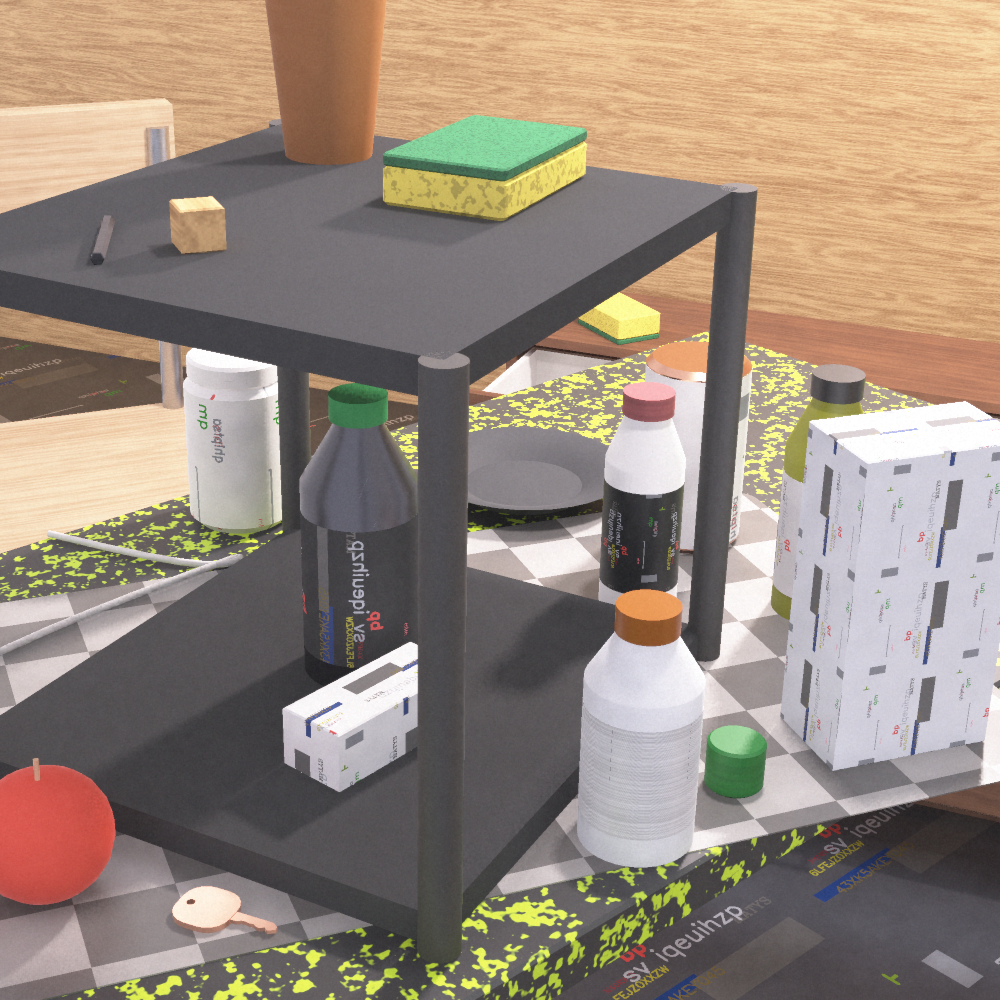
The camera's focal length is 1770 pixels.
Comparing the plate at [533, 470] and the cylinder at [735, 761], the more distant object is the plate.
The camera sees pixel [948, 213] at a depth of 303 cm.
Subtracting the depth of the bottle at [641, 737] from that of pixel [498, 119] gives 12 cm.
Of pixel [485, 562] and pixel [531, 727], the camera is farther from pixel [485, 562].
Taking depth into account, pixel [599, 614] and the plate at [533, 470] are 24 cm apart.
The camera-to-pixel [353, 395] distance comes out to 89 cm.
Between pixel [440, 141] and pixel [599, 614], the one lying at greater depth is pixel [599, 614].
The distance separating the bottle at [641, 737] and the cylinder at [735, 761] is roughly 9 cm.
